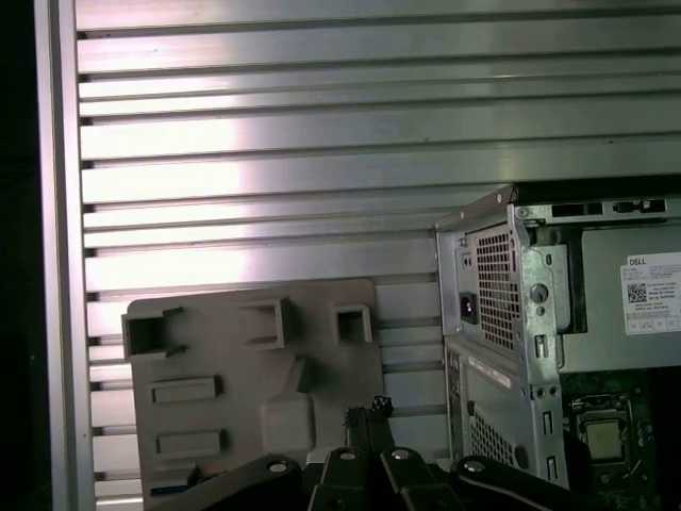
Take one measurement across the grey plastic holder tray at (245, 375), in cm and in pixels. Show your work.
Actual size ~ 21.7 cm
Opposite edges: (136, 401), (381, 369)
Apparent size = sqrt((381 - 136)**2 + (401 - 369)**2) = 247 px
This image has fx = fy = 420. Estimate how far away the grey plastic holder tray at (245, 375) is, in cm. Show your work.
Distance from the camera = focal length * actual size / apparent size = 420 * 21.7 / 247 = 36.9 cm
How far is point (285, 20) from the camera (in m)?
0.385
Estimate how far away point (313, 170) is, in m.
0.382
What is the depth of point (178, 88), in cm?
38.2
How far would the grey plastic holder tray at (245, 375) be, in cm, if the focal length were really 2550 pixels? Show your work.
Distance from the camera = focal length * actual size / apparent size = 2550 * 21.7 / 247 = 224.0 cm
